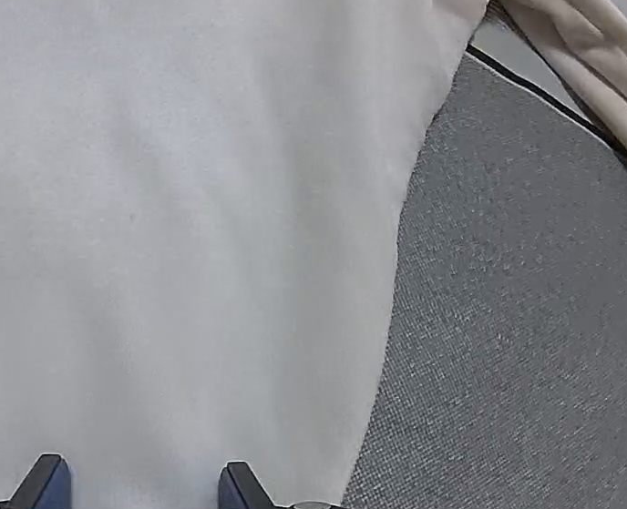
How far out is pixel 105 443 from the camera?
168mm

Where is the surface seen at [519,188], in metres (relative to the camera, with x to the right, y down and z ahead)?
(0.082, -0.027, 0.262)

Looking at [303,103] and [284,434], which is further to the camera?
[303,103]

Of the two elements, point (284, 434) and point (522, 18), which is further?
point (522, 18)

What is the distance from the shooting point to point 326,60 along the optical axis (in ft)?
0.81

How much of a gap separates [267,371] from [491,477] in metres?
0.09

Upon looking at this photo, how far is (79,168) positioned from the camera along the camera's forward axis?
0.635 feet

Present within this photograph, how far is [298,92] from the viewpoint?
236mm

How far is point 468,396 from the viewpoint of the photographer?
0.717 feet

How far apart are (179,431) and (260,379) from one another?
0.03 m

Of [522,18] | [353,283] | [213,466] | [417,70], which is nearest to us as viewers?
[213,466]

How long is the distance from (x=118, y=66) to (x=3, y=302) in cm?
8.9

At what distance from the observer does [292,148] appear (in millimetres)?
226

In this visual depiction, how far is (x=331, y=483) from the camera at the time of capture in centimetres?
18.7

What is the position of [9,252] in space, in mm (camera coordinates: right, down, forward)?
(-84, -1, 176)

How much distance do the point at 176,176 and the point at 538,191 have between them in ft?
0.48

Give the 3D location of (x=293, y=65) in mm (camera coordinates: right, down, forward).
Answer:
(-5, -68, 240)

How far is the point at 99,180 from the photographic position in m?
0.20

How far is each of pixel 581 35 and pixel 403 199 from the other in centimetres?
13.8

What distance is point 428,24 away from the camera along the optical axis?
26.3cm

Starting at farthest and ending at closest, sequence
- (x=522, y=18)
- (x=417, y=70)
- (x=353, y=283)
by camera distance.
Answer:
(x=522, y=18), (x=417, y=70), (x=353, y=283)

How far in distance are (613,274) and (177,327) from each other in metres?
0.18
